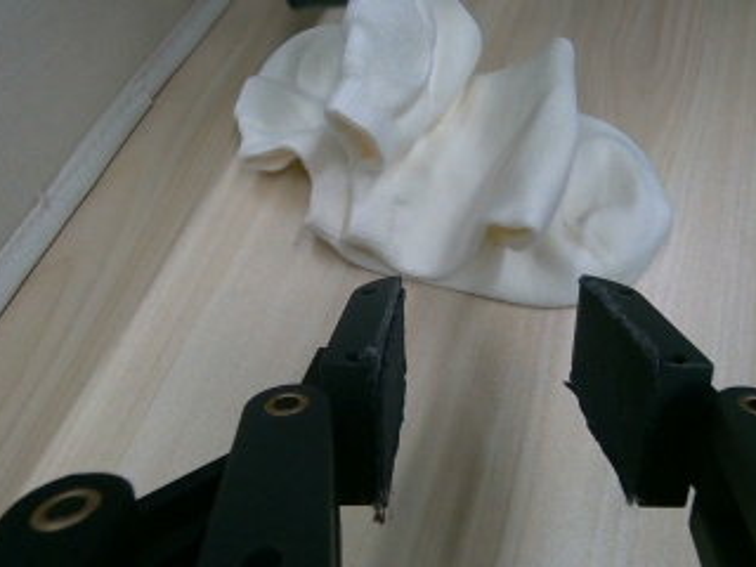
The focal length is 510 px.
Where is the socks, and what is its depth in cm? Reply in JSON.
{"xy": [466, 178], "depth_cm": 18.2}
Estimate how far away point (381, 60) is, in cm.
15.3
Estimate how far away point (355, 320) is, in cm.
8.6
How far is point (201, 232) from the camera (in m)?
0.168
